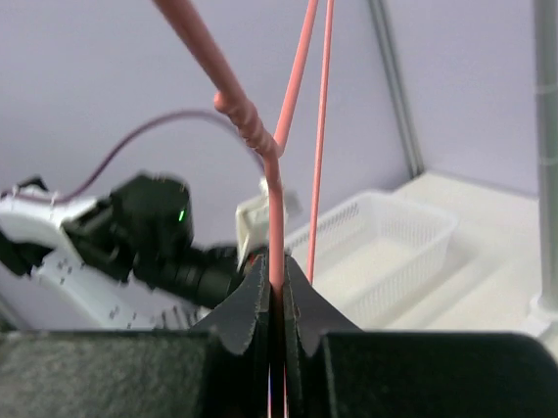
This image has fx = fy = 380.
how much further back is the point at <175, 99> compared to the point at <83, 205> ~362 mm
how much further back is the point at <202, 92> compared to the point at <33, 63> ~129 mm
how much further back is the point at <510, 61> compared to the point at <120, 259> ~315 mm
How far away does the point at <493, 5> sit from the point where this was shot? ~668 mm
